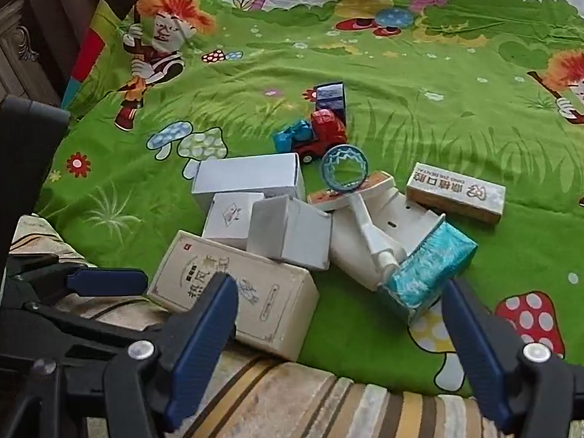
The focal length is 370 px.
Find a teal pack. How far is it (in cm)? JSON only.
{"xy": [426, 266], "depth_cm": 22.8}
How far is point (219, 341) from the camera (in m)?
0.10
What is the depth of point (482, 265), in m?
0.25
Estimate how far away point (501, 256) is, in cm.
25.6
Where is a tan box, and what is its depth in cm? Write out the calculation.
Position in the image: (456, 192)
Edge pixels: (408, 179), (503, 208)
Span in the image = √((503 − 408)² + (208 − 179)²) = 99 px
Actual span ≈ 8.0 cm
Distance = focal length × actual span ÷ span in the image = 370 × 8.0 ÷ 99 = 29.9 cm
